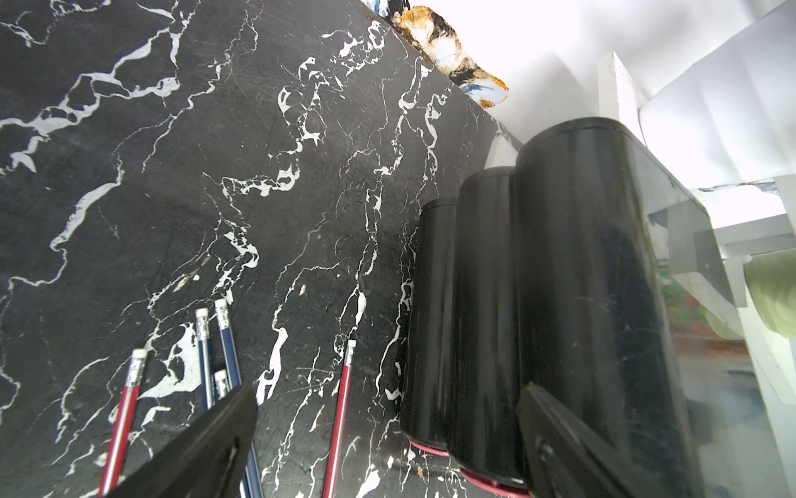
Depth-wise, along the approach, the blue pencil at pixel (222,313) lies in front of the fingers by 0.090m.
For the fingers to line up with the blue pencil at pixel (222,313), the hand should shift 0.116m to the left.
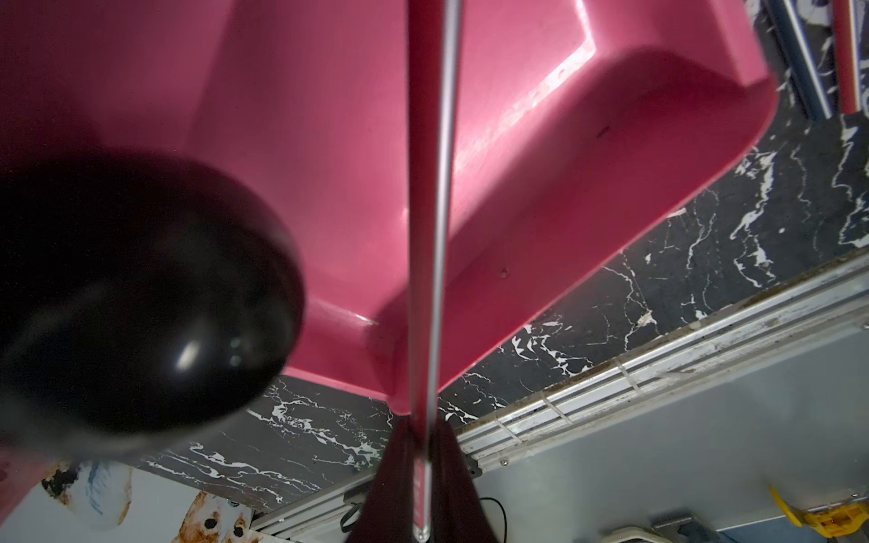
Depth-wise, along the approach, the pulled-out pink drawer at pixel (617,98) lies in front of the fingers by 0.085m.
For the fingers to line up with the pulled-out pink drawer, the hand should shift 0.083m to the right.
